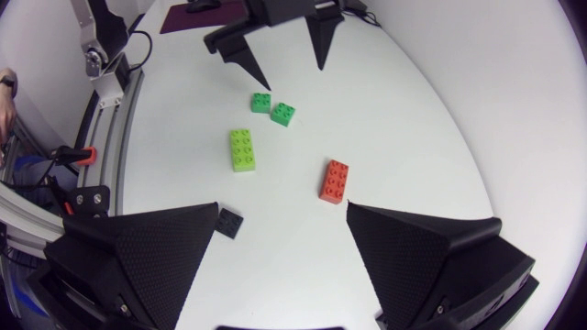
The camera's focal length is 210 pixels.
distance between the green bricks near (261, 102) and the red brick near (335, 180) - 7.2 in
the red brick near (335, 180) size along longest axis - 2.6 in
grip width for the red brick near (335, 180) - 1.4 in
closer one (the green bricks near (261, 102), the red brick near (335, 180)) - the red brick
